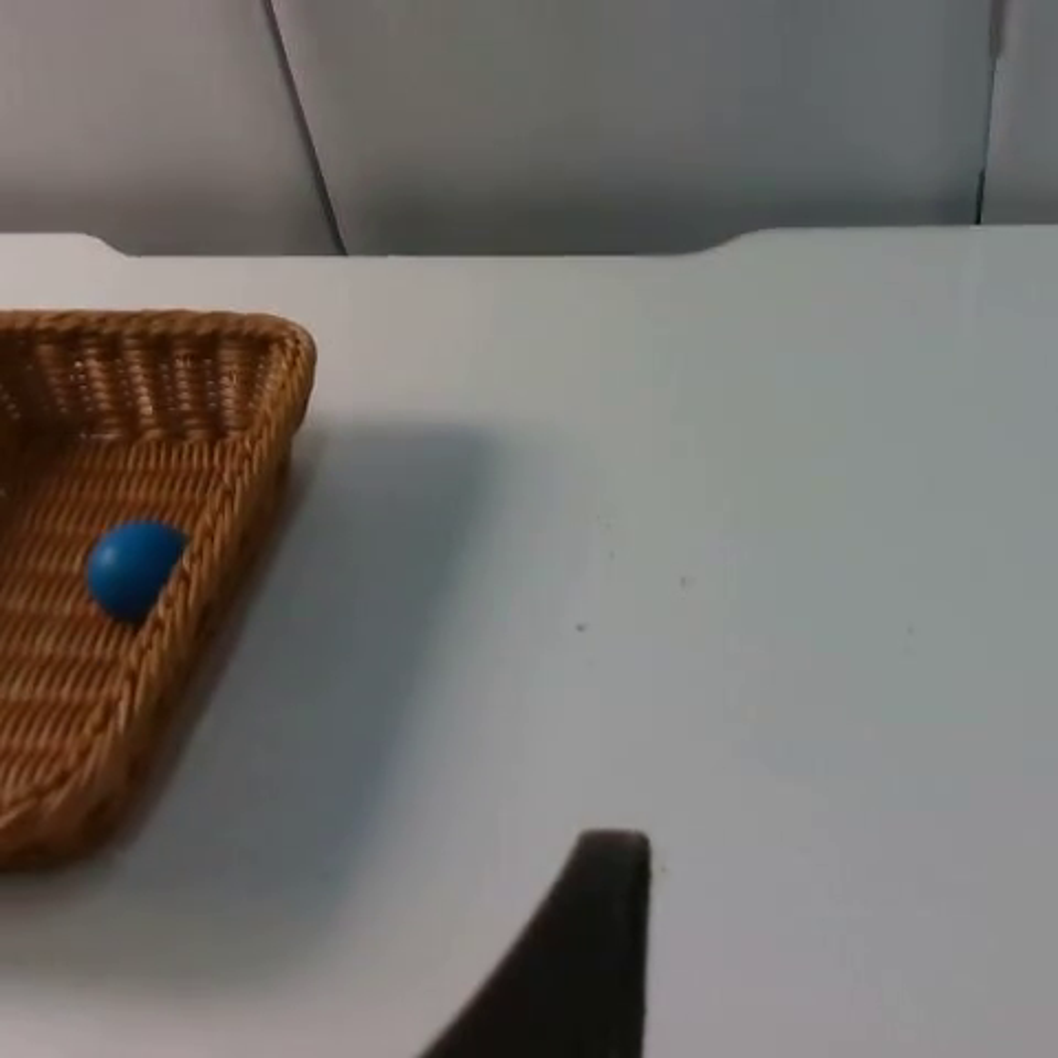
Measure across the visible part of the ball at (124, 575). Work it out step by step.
Actual size ≈ 4.5 cm
Edges: (103, 612), (156, 520)
Size in the image = √((156 − 103)² + (612 − 520)²) = 106 px
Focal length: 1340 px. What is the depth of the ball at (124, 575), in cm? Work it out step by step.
Distance from the camera = focal length × actual size ÷ size in the image = 1340 × 4.5 ÷ 106 = 56.9 cm
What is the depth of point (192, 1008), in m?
0.445
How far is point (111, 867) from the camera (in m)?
0.487
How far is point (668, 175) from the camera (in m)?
0.829
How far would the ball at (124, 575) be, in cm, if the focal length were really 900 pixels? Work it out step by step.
Distance from the camera = focal length × actual size ÷ size in the image = 900 × 4.5 ÷ 106 = 38.2 cm
